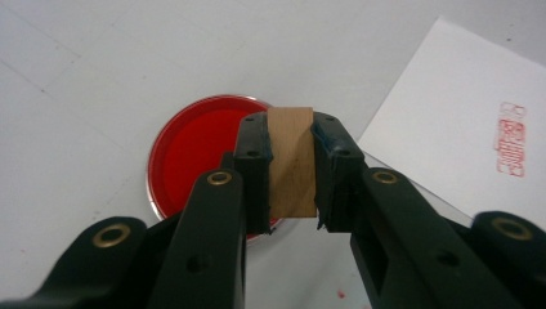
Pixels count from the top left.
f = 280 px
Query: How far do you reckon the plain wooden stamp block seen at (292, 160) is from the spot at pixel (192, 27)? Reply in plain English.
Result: Going straight from the plain wooden stamp block seen at (292, 160) to the spot at pixel (192, 27) covers 0.131 metres.
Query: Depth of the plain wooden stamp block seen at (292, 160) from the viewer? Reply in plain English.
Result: The plain wooden stamp block seen at (292, 160) is at a depth of 0.100 metres.
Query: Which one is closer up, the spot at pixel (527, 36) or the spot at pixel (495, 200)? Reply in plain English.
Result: Between the spot at pixel (527, 36) and the spot at pixel (495, 200), the one closer to the camera is the spot at pixel (495, 200).
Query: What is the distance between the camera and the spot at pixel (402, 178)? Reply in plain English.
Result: The spot at pixel (402, 178) is at a depth of 0.078 metres.
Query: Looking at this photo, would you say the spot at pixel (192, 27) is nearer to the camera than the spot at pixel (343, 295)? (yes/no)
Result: no
